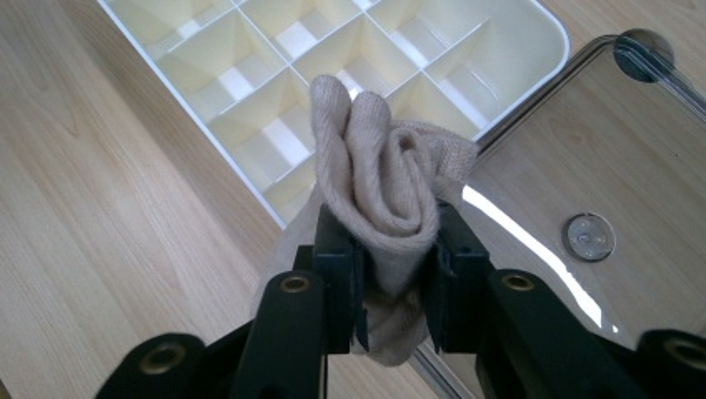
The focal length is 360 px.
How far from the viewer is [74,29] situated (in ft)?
0.962

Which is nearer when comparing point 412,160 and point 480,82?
point 412,160

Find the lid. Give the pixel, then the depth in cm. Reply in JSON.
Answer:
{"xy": [585, 206], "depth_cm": 26.5}

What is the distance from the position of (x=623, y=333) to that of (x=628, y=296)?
0.025m

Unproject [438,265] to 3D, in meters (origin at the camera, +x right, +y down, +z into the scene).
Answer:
(0.018, 0.014, 0.075)

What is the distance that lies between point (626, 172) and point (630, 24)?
0.133m

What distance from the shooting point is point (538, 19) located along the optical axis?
8.49 inches

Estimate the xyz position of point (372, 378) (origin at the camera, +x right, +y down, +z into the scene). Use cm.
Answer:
(1.3, 12.0, 24.1)

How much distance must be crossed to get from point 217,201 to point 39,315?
0.458ft

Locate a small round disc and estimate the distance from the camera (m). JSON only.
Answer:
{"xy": [591, 238], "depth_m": 0.259}

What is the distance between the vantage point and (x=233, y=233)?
0.850 ft

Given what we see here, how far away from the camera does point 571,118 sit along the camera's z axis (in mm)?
280

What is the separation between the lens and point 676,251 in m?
0.259

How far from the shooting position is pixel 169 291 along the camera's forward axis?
0.819 ft

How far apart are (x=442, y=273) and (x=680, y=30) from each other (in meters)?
0.375

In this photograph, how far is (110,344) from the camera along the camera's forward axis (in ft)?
0.792

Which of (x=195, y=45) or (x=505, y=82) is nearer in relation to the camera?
(x=195, y=45)

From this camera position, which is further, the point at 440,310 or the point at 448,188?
the point at 448,188

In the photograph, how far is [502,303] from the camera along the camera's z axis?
6.2 cm
